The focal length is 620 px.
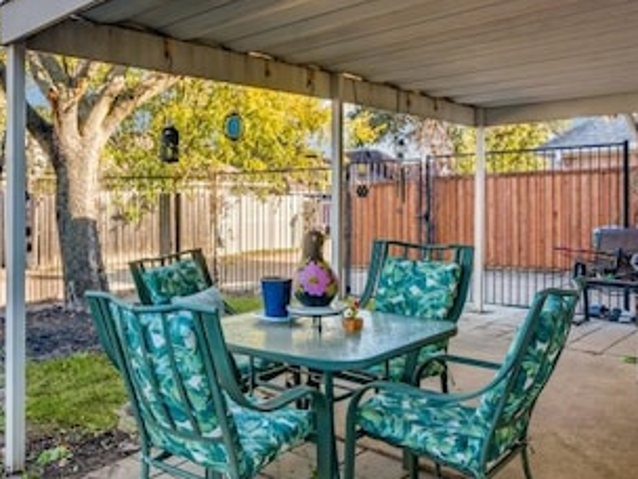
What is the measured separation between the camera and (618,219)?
35.2 feet

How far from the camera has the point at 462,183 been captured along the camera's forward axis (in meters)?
12.4

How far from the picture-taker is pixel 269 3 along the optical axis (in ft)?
11.0

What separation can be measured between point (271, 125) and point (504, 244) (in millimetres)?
5656

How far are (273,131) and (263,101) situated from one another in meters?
0.53

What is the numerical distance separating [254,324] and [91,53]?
5.87ft

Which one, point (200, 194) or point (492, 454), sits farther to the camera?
point (200, 194)

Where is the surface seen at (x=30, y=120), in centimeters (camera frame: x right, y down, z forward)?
(-335, -138, 668)

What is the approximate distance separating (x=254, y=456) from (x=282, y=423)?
264mm

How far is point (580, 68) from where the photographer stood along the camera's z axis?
5.54m

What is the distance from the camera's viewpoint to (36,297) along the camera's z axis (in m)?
8.44

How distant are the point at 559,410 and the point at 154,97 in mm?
6004

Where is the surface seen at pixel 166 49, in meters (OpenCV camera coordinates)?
(-0.99, -1.23, 3.85)

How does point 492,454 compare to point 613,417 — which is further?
point 613,417

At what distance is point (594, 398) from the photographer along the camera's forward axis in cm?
472

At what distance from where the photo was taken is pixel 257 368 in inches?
143

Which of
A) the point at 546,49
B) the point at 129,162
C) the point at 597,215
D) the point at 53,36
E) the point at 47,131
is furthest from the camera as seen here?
the point at 597,215

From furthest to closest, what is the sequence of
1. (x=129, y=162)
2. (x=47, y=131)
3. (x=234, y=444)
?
(x=129, y=162)
(x=47, y=131)
(x=234, y=444)

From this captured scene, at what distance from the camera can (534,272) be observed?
38.6ft

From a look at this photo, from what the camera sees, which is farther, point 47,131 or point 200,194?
point 200,194

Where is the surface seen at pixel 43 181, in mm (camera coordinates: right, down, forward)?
(-4300, -900, 9030)

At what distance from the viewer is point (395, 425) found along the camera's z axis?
2.65 m

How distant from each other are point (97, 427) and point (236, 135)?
313cm
